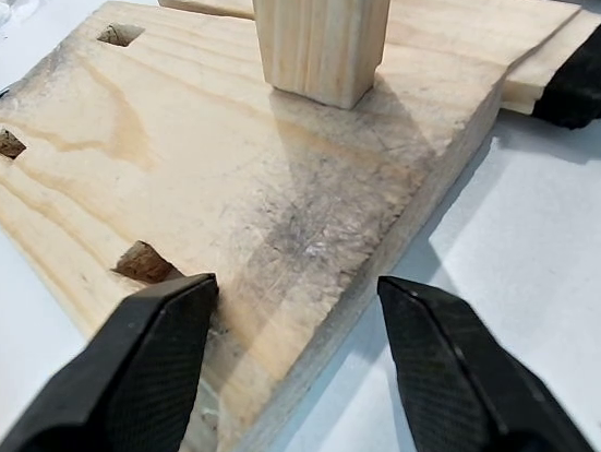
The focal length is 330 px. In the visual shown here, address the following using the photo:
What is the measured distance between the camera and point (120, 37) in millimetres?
205

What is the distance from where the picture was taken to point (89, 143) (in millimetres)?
149

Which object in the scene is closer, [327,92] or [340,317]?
[340,317]

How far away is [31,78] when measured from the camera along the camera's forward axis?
195 mm

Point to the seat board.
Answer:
(266, 174)

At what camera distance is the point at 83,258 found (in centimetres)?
11.5

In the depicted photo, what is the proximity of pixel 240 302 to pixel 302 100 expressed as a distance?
79 mm

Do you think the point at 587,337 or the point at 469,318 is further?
the point at 587,337

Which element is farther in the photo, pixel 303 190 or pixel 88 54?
pixel 88 54

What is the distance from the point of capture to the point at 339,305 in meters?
0.09

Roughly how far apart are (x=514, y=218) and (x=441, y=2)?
9.5cm

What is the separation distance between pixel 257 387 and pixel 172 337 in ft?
0.09

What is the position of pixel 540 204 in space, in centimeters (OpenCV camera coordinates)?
(8.6, -0.7, 12.2)

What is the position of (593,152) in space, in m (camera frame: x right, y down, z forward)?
(0.109, -0.027, 0.128)

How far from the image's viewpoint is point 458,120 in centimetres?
10.8

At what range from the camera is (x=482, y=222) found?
0.408 ft

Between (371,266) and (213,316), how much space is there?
48mm

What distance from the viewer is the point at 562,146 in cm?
13.2
